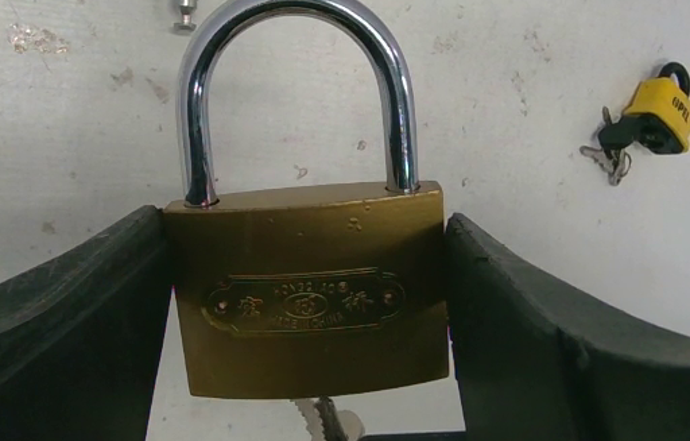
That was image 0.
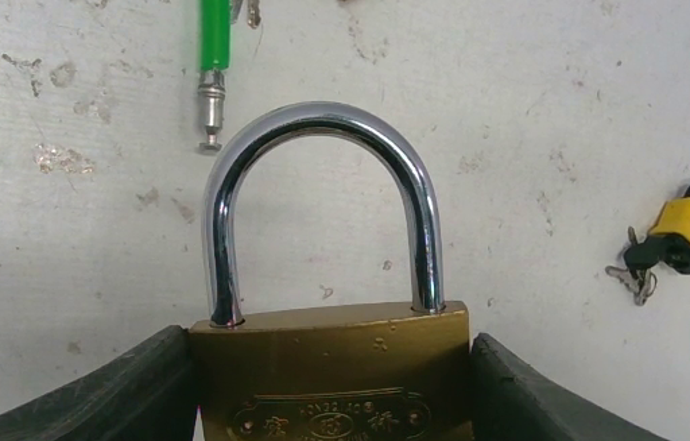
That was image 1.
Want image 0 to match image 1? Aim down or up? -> up
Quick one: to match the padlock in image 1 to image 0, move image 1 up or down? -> up
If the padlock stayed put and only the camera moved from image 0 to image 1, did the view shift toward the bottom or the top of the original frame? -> the top
